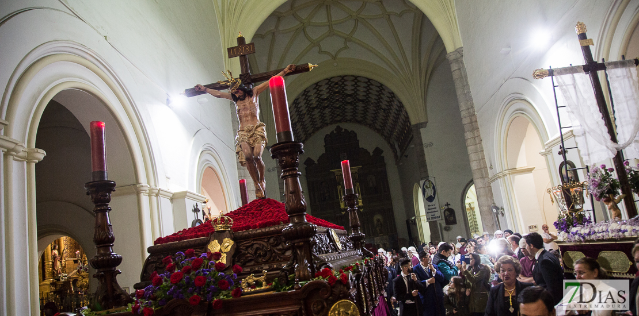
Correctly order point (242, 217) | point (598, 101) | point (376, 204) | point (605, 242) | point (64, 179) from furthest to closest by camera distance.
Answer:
point (376, 204) → point (64, 179) → point (598, 101) → point (605, 242) → point (242, 217)

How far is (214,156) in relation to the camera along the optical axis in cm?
992

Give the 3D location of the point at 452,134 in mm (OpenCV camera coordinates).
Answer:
(5493, -961, 18297)

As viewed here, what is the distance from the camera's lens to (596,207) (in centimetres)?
709

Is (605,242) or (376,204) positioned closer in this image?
(605,242)

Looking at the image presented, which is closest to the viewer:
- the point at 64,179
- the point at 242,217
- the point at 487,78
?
the point at 242,217

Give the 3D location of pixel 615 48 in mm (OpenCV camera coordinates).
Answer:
(4000, -1484, 6008)

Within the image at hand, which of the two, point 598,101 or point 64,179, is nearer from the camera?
point 598,101

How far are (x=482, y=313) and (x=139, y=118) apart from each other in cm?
489

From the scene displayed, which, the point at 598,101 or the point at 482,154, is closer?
the point at 598,101

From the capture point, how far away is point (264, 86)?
4.21 metres

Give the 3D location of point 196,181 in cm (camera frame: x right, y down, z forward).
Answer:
(-227, 43, 817)

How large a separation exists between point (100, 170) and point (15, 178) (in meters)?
1.53

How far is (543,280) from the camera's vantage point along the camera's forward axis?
3.70 m

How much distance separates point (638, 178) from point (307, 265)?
439 cm

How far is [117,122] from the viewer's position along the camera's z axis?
18.2 feet

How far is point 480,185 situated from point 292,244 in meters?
10.5

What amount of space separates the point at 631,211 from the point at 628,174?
0.56 meters

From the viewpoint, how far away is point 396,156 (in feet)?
90.9

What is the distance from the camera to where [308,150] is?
29406 mm

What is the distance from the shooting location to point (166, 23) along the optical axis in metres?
7.80

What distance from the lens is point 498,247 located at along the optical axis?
5164mm

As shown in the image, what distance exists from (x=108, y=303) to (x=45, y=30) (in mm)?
3086
